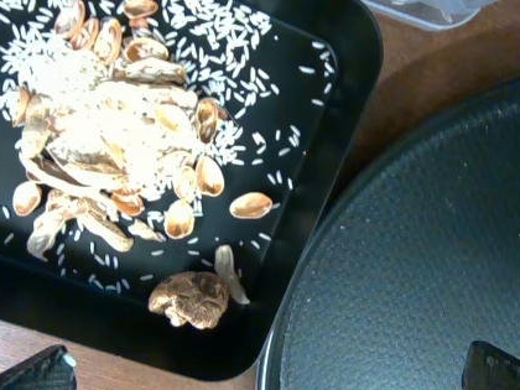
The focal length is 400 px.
(1) Operator question: is the food scraps at [110, 124] on the right of the gripper? Answer yes or no.
Solution: No.
(2) How far forward must the end effector still travel before its fingertips come level with the food scraps at [110, 124]? Tell me briefly.
Solution: Roughly 12.3 cm.
(3) What vertical jog, in the tool frame, puts the fingertips in line with the food scraps at [110, 124]? Tell me briefly.
Solution: Approximately 3.0 cm up.
